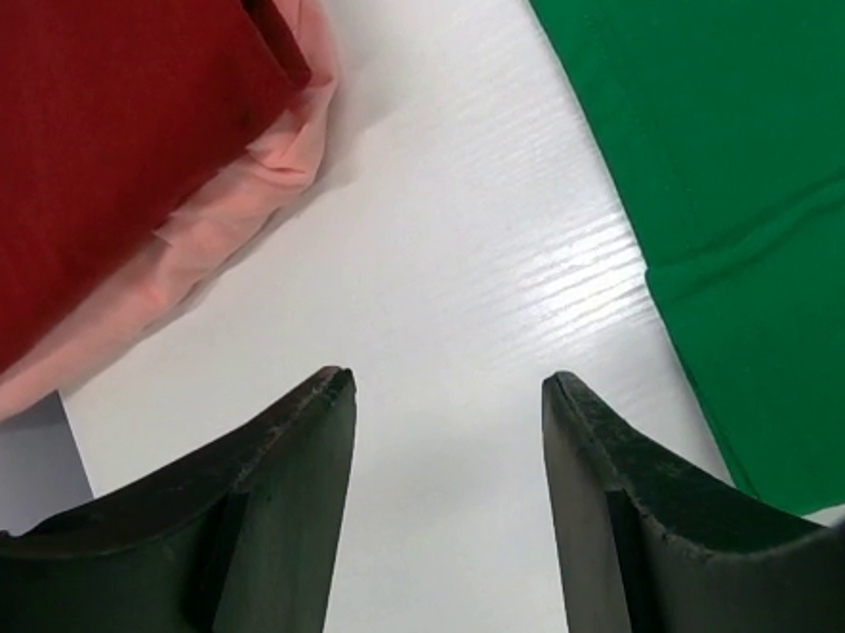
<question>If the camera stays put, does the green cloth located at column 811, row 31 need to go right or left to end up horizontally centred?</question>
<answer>left</answer>
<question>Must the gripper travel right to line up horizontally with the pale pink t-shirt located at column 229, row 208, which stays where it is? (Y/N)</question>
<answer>N</answer>
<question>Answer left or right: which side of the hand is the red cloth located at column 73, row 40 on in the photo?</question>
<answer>left</answer>
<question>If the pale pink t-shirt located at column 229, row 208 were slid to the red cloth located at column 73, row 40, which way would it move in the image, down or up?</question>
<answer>up</answer>
